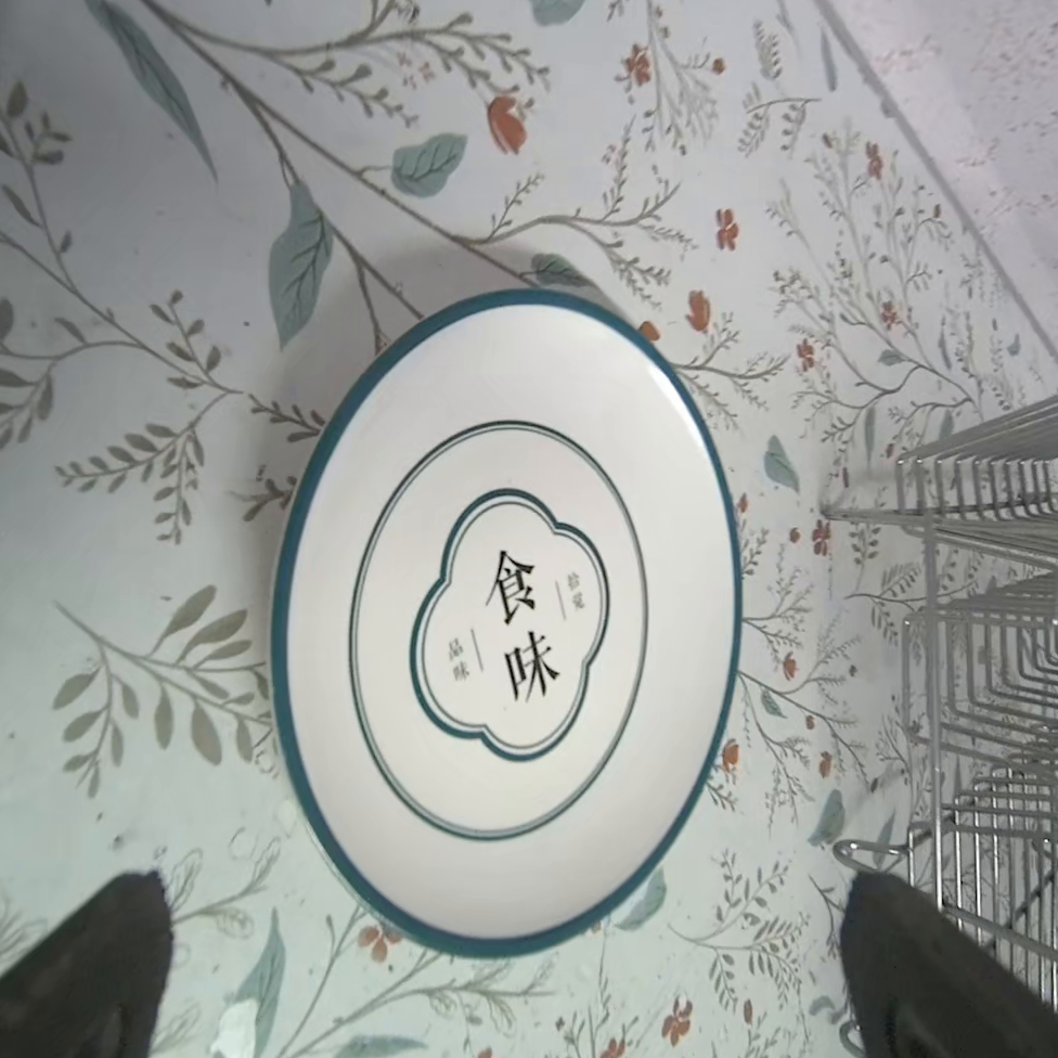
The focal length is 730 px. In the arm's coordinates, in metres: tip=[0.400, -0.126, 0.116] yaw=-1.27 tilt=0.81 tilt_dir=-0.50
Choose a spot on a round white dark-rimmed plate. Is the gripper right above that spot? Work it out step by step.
Round white dark-rimmed plate: at (504, 619)
Going straight down, the gripper lands at: (235, 748)
Error right in the image ≈ 0.082 m
Error up in the image ≈ 0.025 m
Image right, in the arm's axes = (cos(yaw), sin(yaw)) = (cos(-1.27), sin(-1.27)) = (0.296, -0.955)
Image up, in the arm's axes = (-sin(yaw), cos(yaw)) = (0.955, 0.296)
Move = error right × image right + error up × image up = 0.082 × (0.296, -0.955) + 0.025 × (0.955, 0.296) = (0.048, -0.071) m
Target = tip + move = (0.400, -0.126) + (0.048, -0.071) = (0.448, -0.197) m
Length of the move = √(0.048² + (-0.071)²) = 0.086 m
Lined up (within 0.02 m)? 0.086 ≥ 0.02, so no
